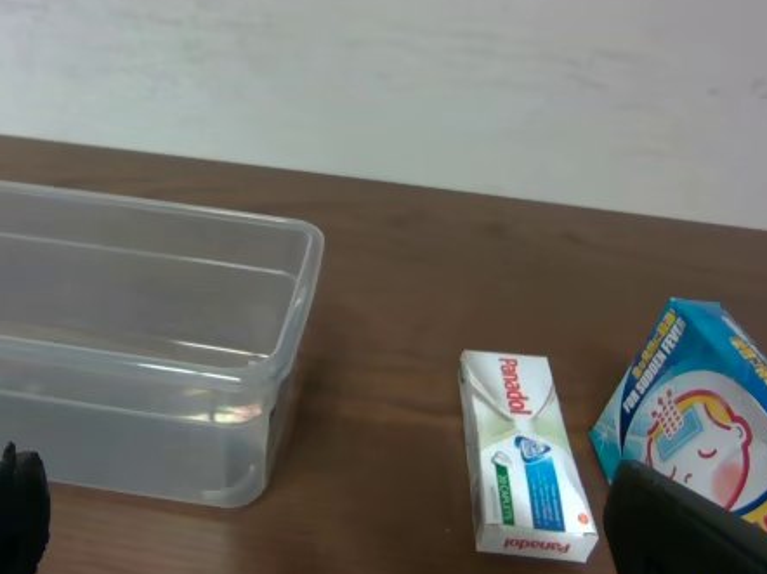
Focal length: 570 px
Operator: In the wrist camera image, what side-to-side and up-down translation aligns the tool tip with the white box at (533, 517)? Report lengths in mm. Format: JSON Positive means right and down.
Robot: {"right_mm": 93, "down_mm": 126}
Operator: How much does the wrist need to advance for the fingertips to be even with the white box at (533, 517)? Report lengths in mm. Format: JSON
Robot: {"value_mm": 119}
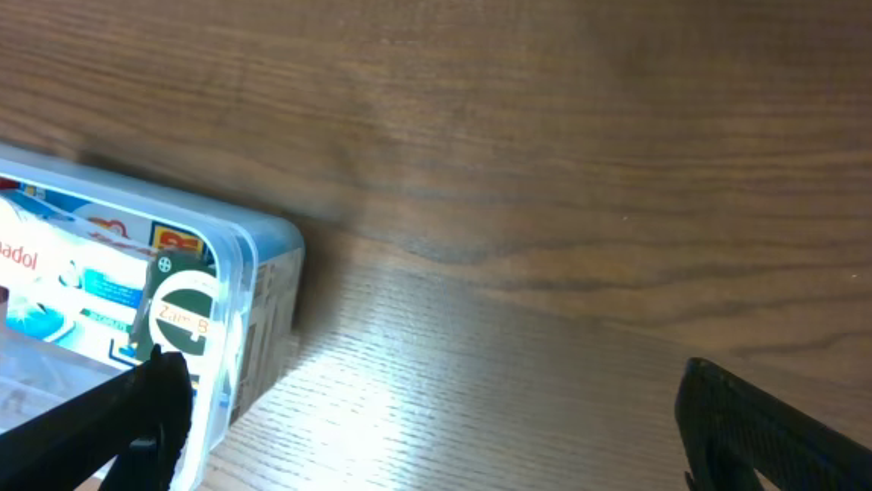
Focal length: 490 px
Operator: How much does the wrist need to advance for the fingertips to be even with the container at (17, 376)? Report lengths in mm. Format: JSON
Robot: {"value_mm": 174}
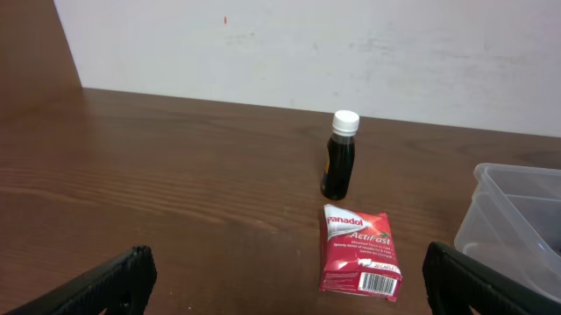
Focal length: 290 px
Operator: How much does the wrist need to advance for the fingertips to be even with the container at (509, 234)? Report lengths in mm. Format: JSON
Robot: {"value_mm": 101}
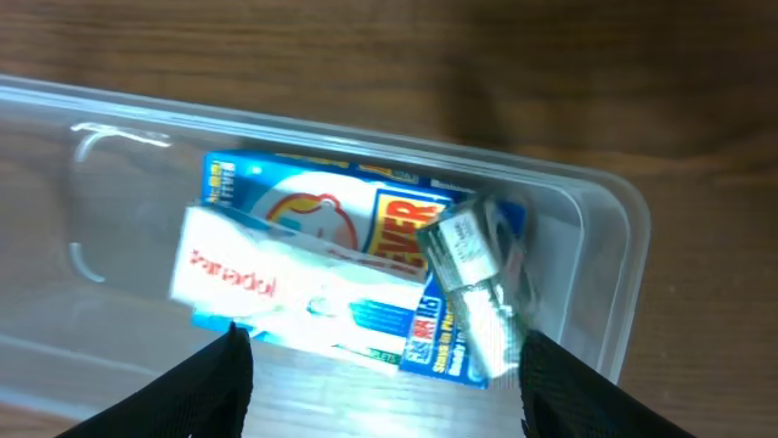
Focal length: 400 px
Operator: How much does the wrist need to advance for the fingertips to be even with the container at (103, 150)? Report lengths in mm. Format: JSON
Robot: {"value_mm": 176}
